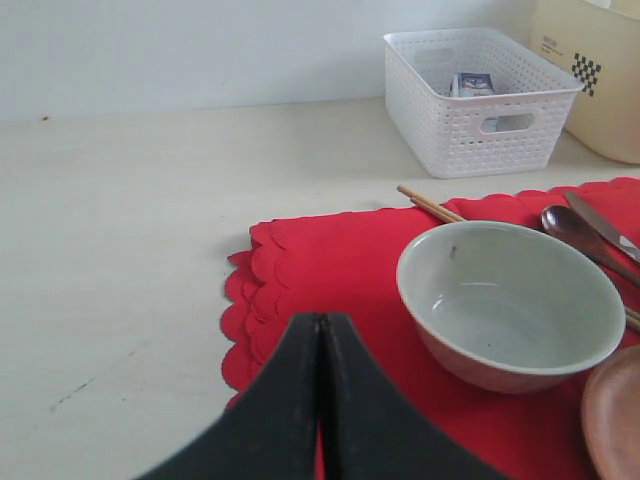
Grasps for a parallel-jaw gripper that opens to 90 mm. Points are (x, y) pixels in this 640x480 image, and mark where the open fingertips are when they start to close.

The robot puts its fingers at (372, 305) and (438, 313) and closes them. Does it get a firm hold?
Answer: Yes

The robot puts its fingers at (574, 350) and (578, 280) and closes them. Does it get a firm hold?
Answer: No

